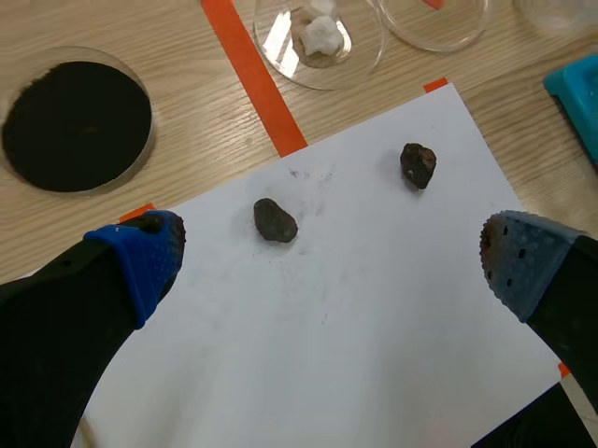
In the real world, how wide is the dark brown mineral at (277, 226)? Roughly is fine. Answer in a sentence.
To grasp the dark brown mineral at (277, 226), the gripper must open about 2cm.
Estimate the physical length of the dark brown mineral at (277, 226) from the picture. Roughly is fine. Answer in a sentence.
The true length of the dark brown mineral at (277, 226), not its pixel size, is 3cm.
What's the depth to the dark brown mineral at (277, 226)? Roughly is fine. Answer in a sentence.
The z-distance from the camera to the dark brown mineral at (277, 226) is 21cm.
